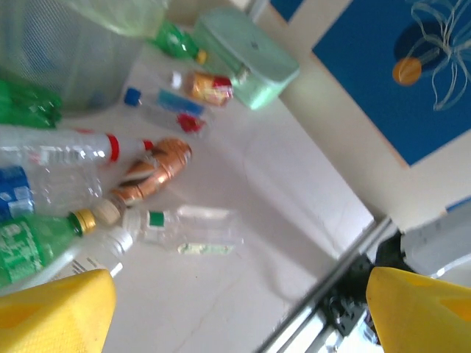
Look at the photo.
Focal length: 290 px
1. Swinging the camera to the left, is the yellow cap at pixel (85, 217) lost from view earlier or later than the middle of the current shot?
later
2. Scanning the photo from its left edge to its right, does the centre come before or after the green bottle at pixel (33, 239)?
after
